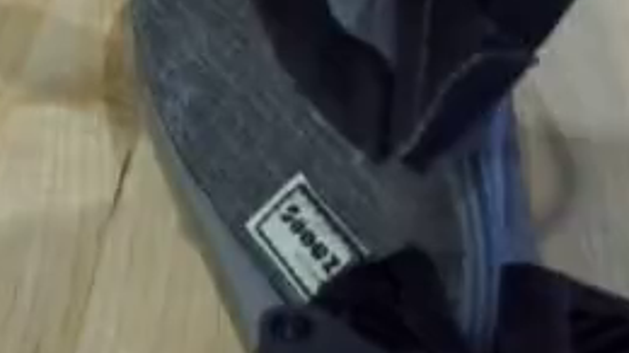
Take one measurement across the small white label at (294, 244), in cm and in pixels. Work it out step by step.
True size ≈ 1.9 cm
Endpoints: (272, 263), (332, 213)
Size in pixels = √((332 - 272)² + (263 - 213)²) = 78 px
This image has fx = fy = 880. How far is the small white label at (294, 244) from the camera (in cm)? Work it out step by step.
Depth = focal length · true size / size in pixels = 880 · 1.9 / 78 = 21.4 cm
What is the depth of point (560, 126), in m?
0.31
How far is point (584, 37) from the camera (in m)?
0.34
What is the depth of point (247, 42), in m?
0.22
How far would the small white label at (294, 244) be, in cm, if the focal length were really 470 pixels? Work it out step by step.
Depth = focal length · true size / size in pixels = 470 · 1.9 / 78 = 11.4 cm
